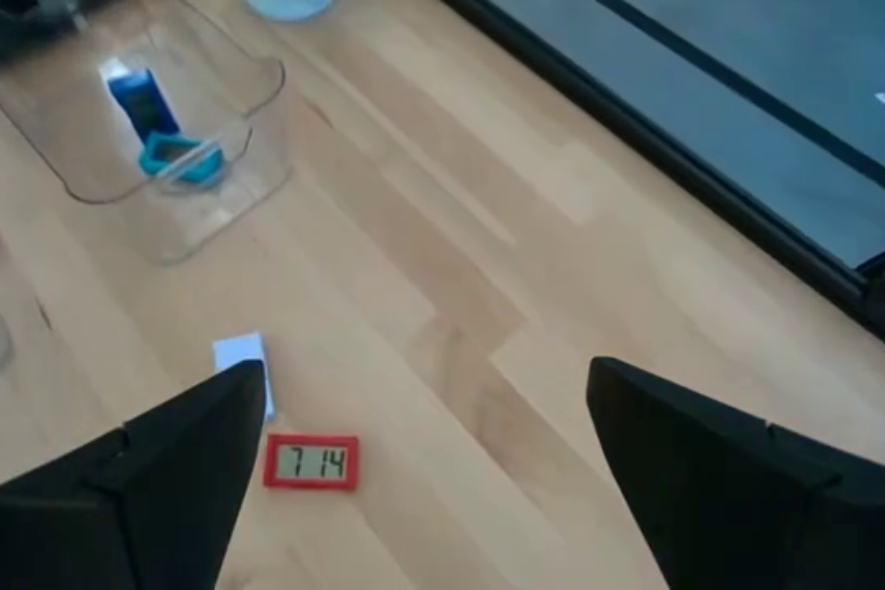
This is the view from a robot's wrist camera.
The TCP must translate sideways to align with the small display, by 2in to the left.
The small display has a depth from the camera of 14in.
